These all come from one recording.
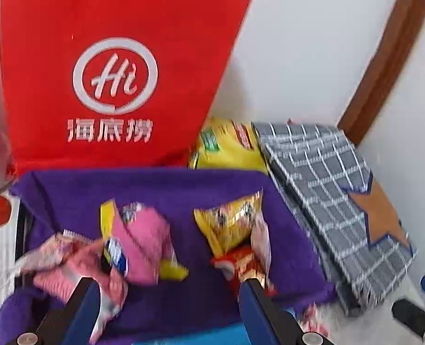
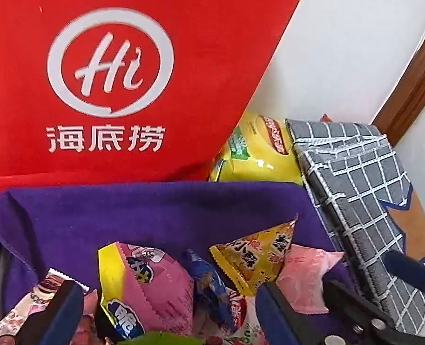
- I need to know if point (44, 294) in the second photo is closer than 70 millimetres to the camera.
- No.
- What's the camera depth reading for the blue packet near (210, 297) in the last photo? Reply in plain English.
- The z-distance from the camera to the blue packet near (210, 297) in the last photo is 213 millimetres.
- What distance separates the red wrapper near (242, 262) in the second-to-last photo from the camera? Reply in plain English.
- The red wrapper near (242, 262) in the second-to-last photo sits 299 millimetres from the camera.
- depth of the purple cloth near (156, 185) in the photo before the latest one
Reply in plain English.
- From where the picture was taken, the purple cloth near (156, 185) in the photo before the latest one is about 358 millimetres away.
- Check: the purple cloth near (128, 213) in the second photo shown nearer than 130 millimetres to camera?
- No.
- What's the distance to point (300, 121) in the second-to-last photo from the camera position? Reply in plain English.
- Along the camera's viewing axis, point (300, 121) in the second-to-last photo is 611 millimetres out.
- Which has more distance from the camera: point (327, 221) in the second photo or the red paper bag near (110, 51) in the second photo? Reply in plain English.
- When the red paper bag near (110, 51) in the second photo and point (327, 221) in the second photo are compared by camera distance, the farther is point (327, 221) in the second photo.
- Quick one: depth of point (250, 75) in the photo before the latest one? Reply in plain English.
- From the lens, point (250, 75) in the photo before the latest one is about 472 millimetres away.
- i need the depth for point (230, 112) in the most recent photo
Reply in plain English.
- From where the picture was taken, point (230, 112) in the most recent photo is about 235 millimetres away.
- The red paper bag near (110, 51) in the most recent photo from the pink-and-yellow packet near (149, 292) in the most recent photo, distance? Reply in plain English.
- distance from the red paper bag near (110, 51) in the most recent photo to the pink-and-yellow packet near (149, 292) in the most recent photo is roughly 154 millimetres
